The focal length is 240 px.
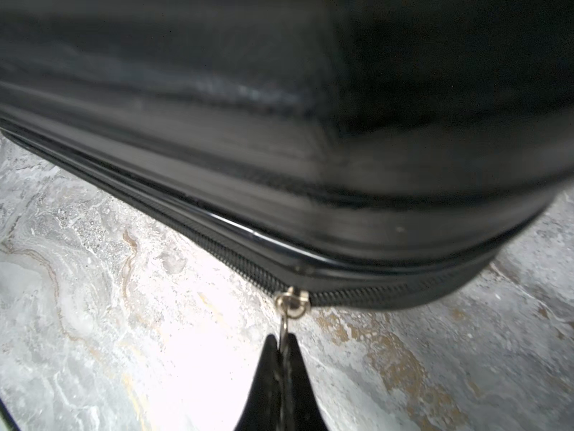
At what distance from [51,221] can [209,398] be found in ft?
0.915

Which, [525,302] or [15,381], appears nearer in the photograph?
[525,302]

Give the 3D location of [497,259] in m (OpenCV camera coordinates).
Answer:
(0.146, 0.028, 0.169)

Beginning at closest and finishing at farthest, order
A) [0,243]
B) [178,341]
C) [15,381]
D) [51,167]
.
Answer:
[178,341] → [15,381] → [0,243] → [51,167]

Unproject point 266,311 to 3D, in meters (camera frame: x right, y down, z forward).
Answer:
(-0.016, 0.071, 0.193)

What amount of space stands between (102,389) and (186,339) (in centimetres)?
8.2

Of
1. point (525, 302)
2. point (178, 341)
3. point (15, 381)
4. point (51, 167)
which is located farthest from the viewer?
point (51, 167)

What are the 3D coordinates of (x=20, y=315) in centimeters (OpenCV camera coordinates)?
(-27.9, 9.7, 25.0)

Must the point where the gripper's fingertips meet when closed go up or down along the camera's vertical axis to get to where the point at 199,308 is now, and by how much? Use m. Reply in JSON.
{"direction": "down", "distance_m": 0.025}

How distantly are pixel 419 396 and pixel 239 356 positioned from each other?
0.408 ft

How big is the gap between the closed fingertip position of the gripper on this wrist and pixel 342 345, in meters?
0.094

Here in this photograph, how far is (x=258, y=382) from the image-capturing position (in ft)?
0.227

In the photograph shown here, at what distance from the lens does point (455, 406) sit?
148 millimetres

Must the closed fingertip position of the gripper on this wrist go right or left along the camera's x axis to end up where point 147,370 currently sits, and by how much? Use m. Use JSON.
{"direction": "left", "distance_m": 0.115}

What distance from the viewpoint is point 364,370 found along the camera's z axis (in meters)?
0.164

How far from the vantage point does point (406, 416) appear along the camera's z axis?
0.496ft

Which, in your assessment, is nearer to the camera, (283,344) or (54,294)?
(283,344)

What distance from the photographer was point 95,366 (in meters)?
0.211

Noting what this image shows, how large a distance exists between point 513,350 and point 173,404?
0.778ft

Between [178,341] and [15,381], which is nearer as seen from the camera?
[178,341]

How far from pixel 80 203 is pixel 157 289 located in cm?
16.3

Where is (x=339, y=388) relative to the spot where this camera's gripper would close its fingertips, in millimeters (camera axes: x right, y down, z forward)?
(35, 59, 68)

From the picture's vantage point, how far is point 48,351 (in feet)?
0.746

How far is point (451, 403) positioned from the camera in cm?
14.9

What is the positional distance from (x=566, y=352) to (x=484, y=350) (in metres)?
0.042

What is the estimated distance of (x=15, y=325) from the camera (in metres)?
0.247

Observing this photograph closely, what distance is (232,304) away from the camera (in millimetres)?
202
